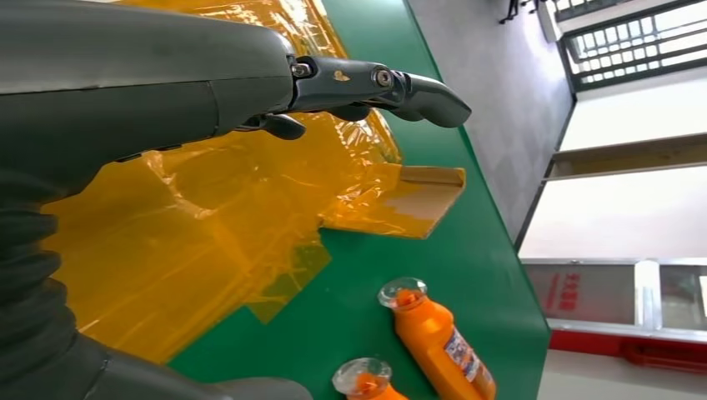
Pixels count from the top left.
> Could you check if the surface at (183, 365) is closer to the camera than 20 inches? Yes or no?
yes
